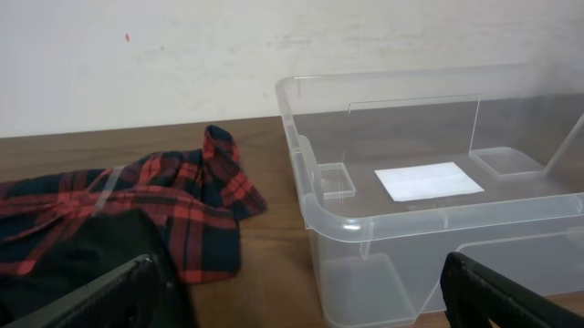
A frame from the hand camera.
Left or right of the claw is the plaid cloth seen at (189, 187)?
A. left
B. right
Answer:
A.
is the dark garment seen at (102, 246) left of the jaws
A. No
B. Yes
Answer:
B.
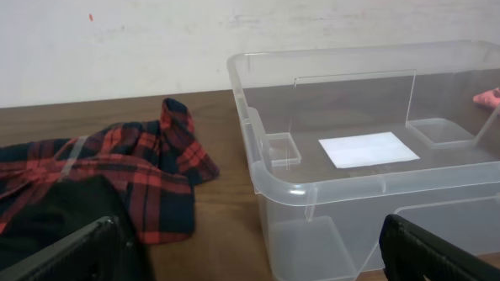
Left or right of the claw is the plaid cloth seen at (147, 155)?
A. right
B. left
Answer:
B.
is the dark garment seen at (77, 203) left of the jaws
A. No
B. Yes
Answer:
B.
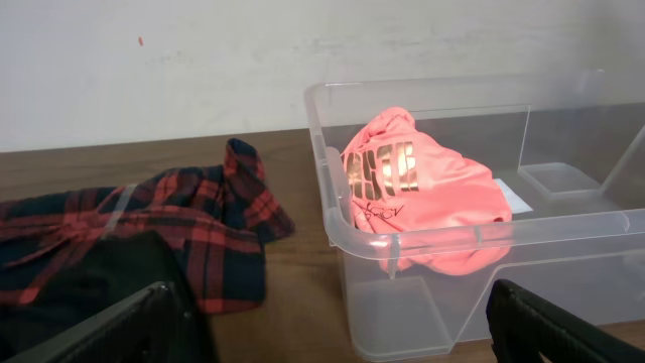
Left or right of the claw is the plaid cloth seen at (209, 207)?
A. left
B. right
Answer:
A.
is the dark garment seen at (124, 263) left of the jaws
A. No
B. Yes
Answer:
B.
